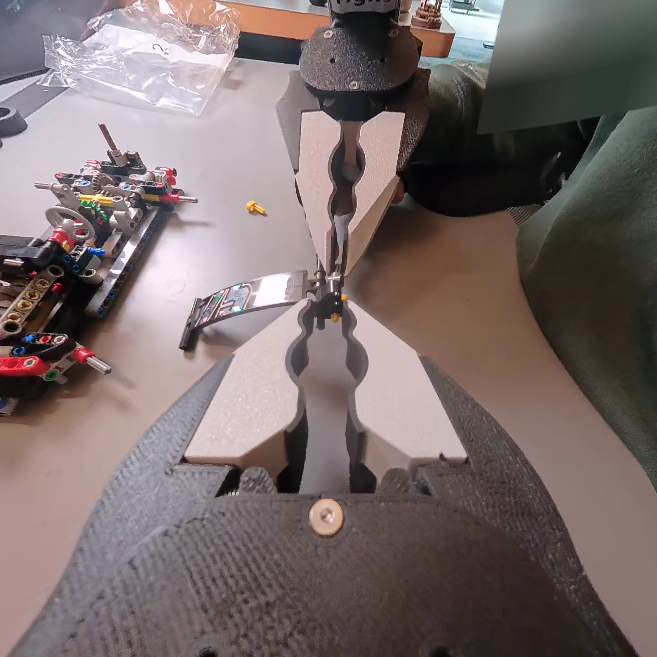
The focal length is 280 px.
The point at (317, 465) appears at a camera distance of 0.154 m.
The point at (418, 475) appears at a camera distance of 0.062 m.
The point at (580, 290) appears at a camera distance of 0.205 m.
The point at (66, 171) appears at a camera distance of 0.277 m.
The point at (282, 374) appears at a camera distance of 0.087 m.
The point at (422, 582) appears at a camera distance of 0.043 m.
